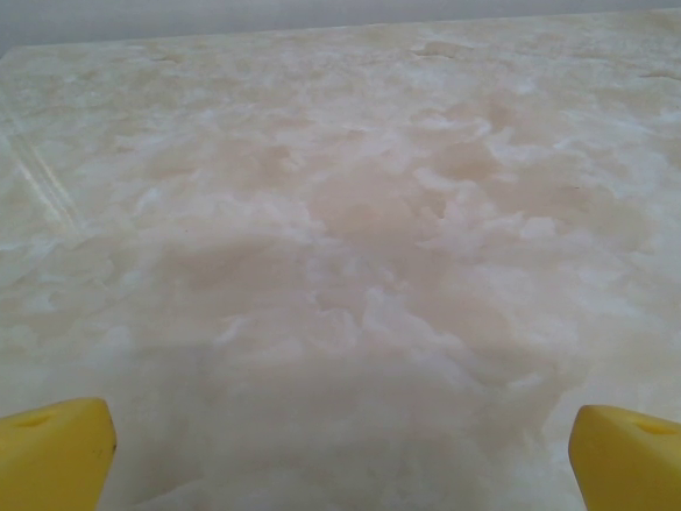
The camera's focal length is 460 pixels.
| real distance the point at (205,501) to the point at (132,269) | 0.12 m |
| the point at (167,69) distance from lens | 0.36 m |
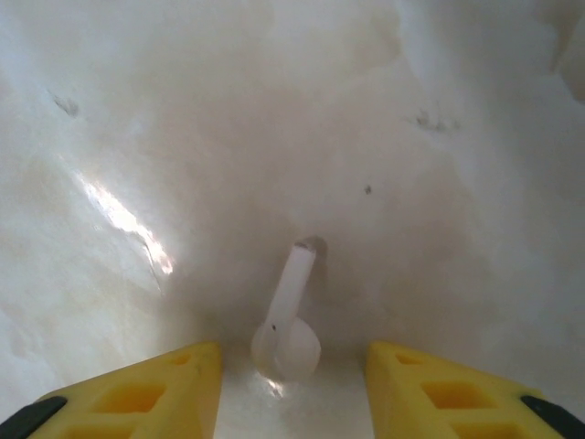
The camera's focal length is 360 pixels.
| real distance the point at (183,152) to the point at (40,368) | 0.07 m |
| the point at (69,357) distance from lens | 0.10 m |
